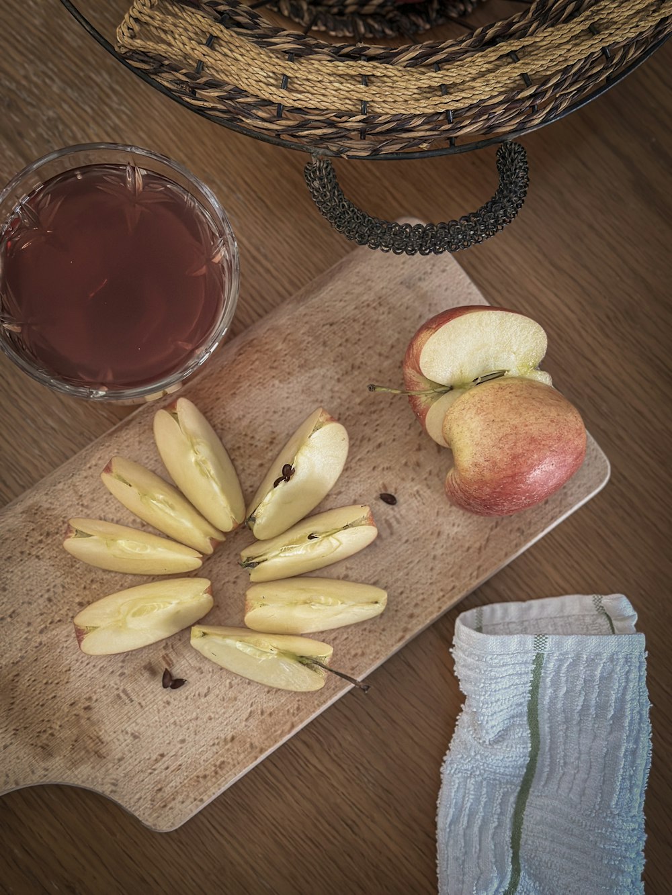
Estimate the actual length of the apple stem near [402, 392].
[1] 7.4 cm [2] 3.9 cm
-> 2
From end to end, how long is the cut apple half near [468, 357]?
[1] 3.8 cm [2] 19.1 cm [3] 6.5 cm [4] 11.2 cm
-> 3
